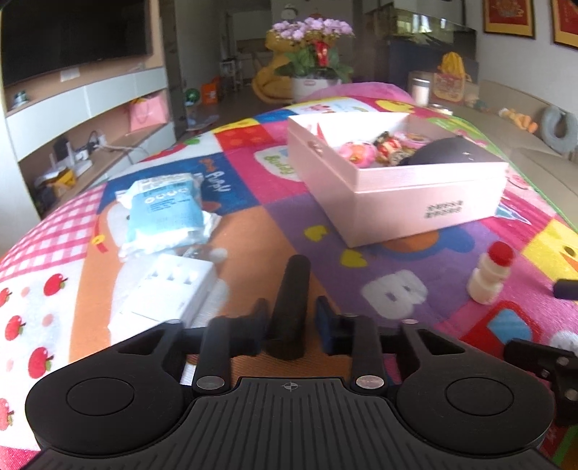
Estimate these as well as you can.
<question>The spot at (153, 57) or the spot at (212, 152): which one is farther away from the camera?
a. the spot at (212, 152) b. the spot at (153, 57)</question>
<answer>b.</answer>
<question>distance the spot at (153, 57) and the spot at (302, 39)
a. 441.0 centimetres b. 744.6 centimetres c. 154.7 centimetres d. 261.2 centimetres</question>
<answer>c.</answer>
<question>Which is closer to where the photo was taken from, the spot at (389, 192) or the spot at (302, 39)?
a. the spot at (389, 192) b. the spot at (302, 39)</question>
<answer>a.</answer>
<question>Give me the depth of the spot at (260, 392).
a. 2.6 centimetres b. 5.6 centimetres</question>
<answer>b.</answer>
